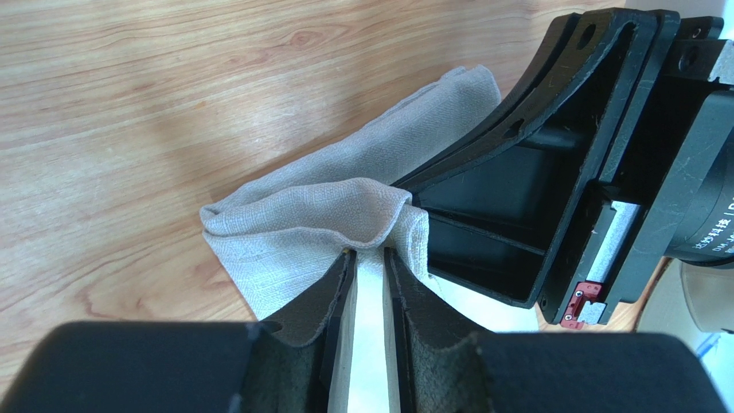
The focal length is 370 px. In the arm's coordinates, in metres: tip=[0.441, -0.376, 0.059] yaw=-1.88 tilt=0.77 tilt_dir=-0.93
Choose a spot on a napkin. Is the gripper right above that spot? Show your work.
Napkin: at (302, 219)
Spot straight below the gripper: (370, 257)
Offset right in the image ≈ -0.020 m
Offset up in the image ≈ 0.013 m
Image right, in the arm's axes = (cos(yaw), sin(yaw)) = (cos(-1.88), sin(-1.88)) = (-0.304, -0.953)
Image up, in the arm's axes = (-sin(yaw), cos(yaw)) = (0.953, -0.304)
Move = offset right * image right + offset up * image up = -0.020 * (-0.304, -0.953) + 0.013 * (0.953, -0.304) = (0.018, 0.015) m
Goal = tip + move = (0.441, -0.376) + (0.018, 0.015) = (0.459, -0.361) m
Distance to move = sqrt(0.018^2 + 0.015^2) = 0.023 m
Lined up (within 0.02 m)? 0.023 >= 0.02, so no
